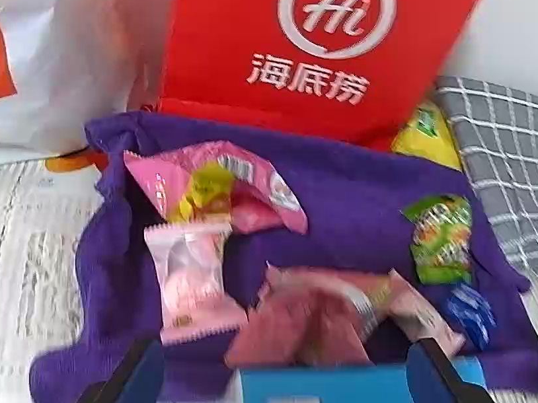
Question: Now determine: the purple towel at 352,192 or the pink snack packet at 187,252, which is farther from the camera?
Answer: The purple towel

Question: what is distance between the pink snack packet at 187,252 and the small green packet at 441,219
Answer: 8.2 inches

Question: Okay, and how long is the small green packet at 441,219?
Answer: 3.0 inches

